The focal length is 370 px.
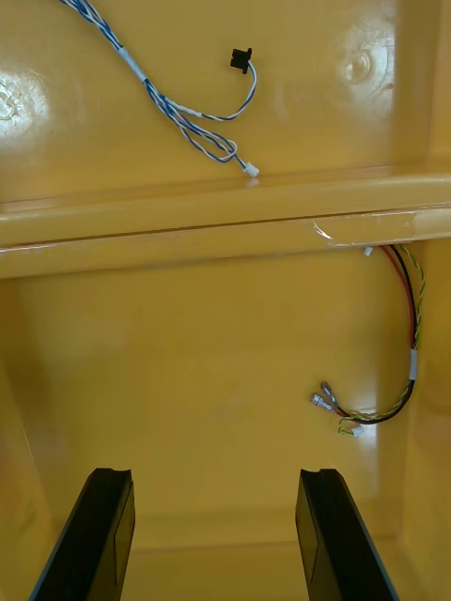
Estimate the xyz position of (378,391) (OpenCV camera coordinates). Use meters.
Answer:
(0.120, 0.068, 0.275)

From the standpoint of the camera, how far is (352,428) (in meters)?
0.285

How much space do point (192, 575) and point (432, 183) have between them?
1.121 feet

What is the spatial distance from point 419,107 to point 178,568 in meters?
0.390

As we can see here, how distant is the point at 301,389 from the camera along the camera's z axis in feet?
0.902

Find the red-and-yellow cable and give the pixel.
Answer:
[412,361]

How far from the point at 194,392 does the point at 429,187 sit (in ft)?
0.654

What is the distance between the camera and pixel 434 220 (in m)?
0.172

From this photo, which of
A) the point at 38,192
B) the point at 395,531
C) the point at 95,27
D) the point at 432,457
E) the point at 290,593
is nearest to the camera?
the point at 95,27

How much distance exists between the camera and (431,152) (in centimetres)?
22.1

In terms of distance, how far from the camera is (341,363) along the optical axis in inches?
10.56

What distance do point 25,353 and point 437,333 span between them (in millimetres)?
286

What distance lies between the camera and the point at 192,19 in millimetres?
202

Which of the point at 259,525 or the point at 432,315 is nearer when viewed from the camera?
the point at 432,315

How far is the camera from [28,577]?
0.942ft

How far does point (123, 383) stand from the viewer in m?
0.276

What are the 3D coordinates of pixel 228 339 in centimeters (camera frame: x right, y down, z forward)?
(0.8, 2.8, 26.3)

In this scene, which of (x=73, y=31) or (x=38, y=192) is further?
(x=38, y=192)
